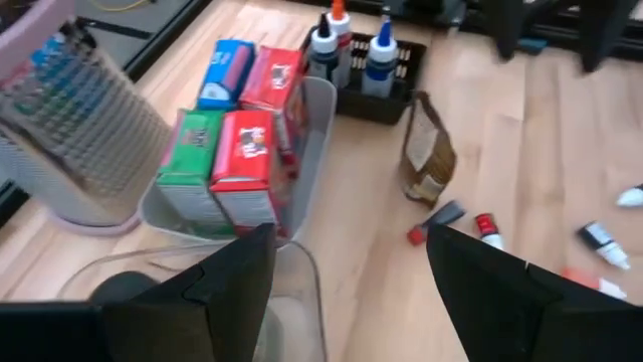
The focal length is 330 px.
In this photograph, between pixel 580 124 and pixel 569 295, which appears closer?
pixel 569 295

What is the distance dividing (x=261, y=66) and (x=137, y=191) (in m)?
0.19

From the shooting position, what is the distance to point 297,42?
50.6 cm

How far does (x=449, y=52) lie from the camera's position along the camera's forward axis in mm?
485

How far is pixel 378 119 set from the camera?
1.327 ft

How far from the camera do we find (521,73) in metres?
0.46

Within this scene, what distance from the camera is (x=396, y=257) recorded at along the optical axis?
12.78 inches

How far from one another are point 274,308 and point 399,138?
24.3 cm

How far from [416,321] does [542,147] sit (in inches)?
10.51

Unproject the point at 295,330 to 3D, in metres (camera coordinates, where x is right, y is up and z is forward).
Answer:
(-0.025, -0.131, 0.291)

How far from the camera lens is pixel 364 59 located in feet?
1.48

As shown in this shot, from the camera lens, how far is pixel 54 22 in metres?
0.24

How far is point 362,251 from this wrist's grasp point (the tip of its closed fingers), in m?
0.23

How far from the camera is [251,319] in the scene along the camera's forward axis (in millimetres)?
83

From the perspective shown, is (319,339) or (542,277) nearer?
(542,277)

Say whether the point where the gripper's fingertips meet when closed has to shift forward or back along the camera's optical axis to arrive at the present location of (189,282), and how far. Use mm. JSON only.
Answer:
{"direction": "back", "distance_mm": 42}

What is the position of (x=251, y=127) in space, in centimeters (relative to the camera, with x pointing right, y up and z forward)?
(-5.5, 4.3, 24.9)

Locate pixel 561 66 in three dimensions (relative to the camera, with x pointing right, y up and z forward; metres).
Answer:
(0.343, 0.169, 0.466)

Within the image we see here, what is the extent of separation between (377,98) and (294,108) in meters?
0.12

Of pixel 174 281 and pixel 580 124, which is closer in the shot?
pixel 174 281

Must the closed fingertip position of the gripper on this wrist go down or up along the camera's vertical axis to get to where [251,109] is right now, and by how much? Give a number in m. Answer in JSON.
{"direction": "up", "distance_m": 0.081}

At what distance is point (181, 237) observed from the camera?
254 millimetres

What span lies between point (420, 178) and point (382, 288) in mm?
113

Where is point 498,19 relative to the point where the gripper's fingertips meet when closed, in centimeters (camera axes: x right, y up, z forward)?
(8.9, 11.3, 7.4)

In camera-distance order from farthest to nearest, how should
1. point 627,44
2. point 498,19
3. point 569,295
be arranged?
1. point 627,44
2. point 498,19
3. point 569,295

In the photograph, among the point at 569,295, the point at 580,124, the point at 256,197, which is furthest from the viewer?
the point at 580,124

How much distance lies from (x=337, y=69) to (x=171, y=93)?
23.8cm
